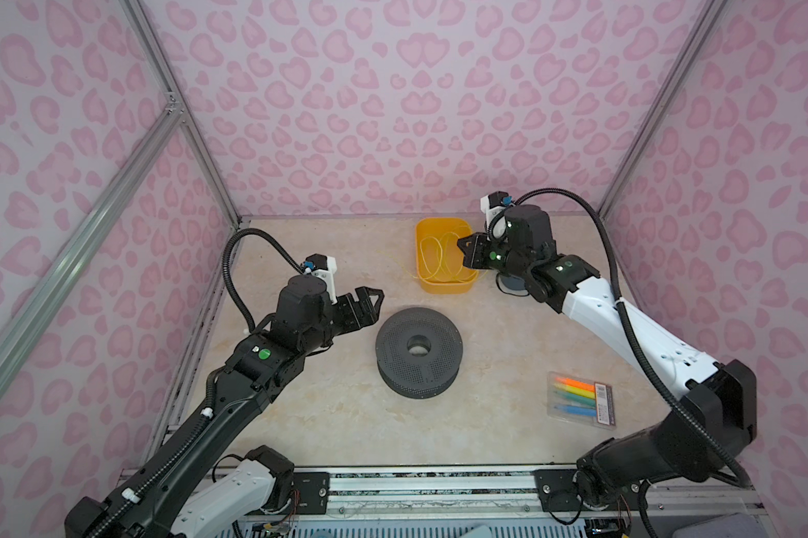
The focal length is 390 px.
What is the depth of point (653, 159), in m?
1.03
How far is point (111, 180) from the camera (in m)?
0.75
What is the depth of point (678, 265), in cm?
95.4
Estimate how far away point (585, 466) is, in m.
0.67
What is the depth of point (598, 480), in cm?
64.7
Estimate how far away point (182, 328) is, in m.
1.00
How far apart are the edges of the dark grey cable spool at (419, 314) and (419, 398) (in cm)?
19.0
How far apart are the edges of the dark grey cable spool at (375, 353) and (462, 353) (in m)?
0.20
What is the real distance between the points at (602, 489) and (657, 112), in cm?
86.7
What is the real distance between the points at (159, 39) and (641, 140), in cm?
120.2
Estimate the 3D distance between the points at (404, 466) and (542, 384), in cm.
36.1
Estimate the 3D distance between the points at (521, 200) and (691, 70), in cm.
57.4
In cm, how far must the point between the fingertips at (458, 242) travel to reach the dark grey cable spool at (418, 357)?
27.4
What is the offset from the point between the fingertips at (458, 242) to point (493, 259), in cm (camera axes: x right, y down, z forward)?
4.5, 3.3, -11.8
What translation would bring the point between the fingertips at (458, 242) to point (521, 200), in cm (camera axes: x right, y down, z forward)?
9.7, -7.5, -10.9
